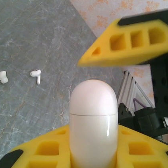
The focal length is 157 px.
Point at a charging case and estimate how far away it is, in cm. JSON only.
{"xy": [93, 119], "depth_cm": 5.8}
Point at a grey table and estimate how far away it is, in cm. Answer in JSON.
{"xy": [14, 19], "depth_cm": 36.2}
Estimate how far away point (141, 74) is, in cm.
72.5
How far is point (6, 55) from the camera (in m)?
0.313
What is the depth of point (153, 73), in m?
0.154
